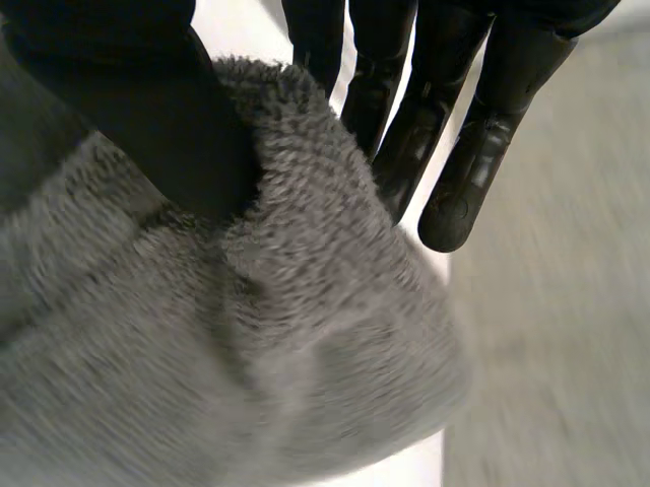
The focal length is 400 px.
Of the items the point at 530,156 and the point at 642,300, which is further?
the point at 530,156

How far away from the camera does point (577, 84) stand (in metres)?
0.734

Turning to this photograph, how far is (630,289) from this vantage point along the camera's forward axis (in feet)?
1.897

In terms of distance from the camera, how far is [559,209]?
2.195 ft

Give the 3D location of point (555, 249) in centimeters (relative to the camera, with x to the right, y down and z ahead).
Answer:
(38.2, 1.4, 65.0)

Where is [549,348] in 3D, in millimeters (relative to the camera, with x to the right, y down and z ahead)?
(346, 164, 601)

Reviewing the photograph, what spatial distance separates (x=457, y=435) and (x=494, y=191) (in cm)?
42.8

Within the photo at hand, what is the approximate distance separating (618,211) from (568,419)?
0.328 meters

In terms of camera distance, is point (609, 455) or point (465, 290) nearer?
point (609, 455)

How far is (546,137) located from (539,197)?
123 millimetres

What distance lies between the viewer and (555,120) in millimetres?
732

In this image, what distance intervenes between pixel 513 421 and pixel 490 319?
0.513 ft

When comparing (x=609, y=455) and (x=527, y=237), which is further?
(x=527, y=237)

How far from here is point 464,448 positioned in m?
0.608

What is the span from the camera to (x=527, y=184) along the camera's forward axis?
712 millimetres

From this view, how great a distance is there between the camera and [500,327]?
2.126 feet

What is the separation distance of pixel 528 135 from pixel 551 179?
105 millimetres

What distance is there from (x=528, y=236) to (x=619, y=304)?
6.43 inches

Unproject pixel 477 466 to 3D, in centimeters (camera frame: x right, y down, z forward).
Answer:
(23.3, 33.7, 59.1)

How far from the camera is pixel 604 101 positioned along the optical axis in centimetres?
69.8

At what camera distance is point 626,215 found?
616mm
